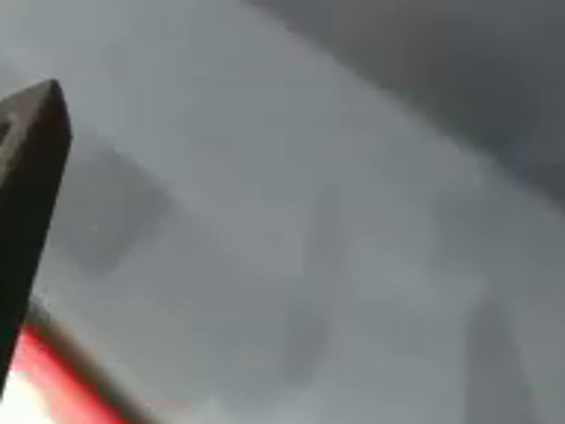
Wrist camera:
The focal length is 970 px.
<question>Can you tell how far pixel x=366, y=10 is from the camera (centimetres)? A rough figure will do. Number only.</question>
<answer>36</answer>
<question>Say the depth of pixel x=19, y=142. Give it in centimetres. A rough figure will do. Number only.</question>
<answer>11</answer>
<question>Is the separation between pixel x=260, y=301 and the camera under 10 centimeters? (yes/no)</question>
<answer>No</answer>
